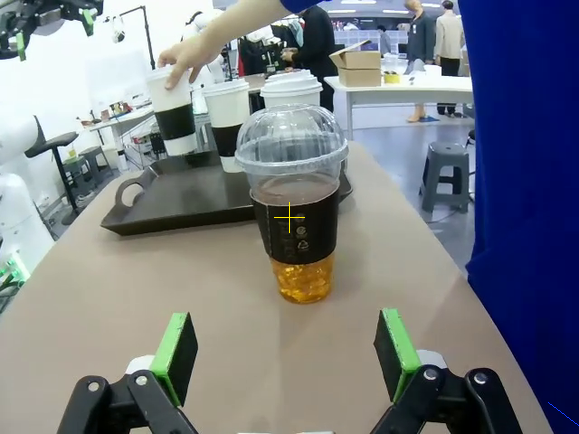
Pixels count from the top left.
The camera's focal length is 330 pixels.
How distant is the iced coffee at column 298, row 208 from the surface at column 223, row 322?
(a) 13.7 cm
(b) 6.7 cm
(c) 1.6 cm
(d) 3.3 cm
a
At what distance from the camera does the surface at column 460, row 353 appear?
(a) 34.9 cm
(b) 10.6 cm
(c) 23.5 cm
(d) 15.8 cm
c
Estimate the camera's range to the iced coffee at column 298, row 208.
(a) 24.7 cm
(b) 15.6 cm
a
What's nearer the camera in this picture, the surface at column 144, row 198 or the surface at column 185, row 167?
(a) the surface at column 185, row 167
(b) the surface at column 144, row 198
b
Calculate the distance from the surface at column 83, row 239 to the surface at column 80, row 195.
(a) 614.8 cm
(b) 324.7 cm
b
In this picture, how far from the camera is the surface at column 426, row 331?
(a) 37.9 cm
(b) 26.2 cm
b
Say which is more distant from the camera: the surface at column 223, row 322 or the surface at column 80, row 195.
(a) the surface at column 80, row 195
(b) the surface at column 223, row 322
a
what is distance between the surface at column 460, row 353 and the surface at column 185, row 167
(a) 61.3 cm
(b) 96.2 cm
a
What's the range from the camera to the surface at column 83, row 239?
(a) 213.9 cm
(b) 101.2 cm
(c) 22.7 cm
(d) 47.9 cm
d
